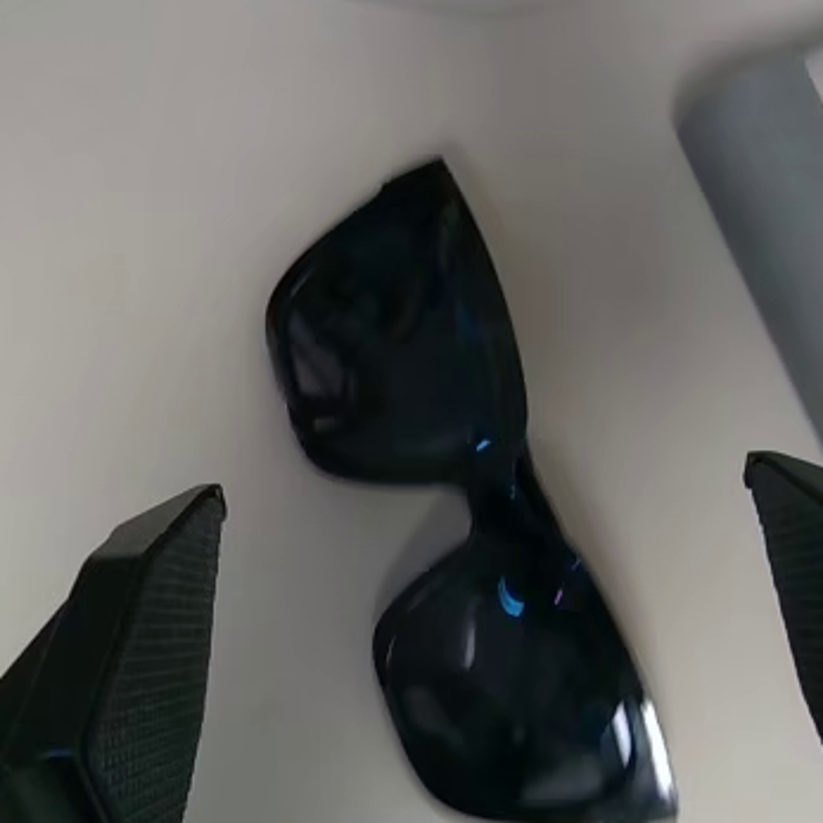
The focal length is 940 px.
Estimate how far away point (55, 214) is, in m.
0.21
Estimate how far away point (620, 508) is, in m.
0.20
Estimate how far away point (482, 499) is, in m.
0.18
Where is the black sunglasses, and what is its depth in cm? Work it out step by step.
Position in the image: (394, 352)
Endpoints: (344, 222), (562, 821)
Apparent size = √((562 − 344)² + (821 − 222)²) = 637 px
Physical size ≈ 12.8 cm
Depth = focal length × physical size / apparent size = 940 × 12.8 / 637 = 18.9 cm
